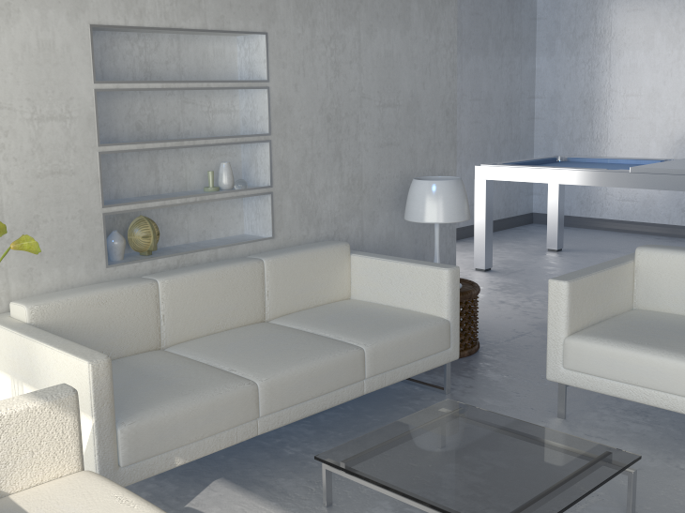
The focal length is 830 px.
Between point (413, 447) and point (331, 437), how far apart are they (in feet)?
2.10

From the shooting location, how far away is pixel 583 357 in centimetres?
342

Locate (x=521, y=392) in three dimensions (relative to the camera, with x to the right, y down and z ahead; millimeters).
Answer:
(819, 625, 3886)

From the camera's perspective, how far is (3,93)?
3015 mm

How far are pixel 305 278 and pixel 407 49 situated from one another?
154 centimetres

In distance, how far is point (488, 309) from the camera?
17.6ft

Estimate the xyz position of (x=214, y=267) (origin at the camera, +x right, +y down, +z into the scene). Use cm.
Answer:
(-55, 5, 355)

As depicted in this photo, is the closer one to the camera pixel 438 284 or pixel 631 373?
pixel 631 373

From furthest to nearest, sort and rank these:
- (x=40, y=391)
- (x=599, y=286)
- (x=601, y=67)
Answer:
1. (x=601, y=67)
2. (x=599, y=286)
3. (x=40, y=391)

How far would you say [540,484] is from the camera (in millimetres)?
2560

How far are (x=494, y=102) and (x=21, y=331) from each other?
618 cm

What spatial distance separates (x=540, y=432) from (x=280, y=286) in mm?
1390

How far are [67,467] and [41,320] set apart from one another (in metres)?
0.88

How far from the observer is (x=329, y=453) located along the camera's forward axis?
279 cm

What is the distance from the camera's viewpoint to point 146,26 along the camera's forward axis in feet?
11.2

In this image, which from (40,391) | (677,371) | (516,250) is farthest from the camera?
(516,250)

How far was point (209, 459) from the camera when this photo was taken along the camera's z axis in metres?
3.19

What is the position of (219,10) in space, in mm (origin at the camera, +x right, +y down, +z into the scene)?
(-551, -1099, 3679)

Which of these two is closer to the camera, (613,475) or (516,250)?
(613,475)

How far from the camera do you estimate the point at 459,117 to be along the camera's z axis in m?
7.78

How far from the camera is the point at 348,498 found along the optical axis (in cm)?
288

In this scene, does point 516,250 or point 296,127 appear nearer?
point 296,127

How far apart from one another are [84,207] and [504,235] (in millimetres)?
5497
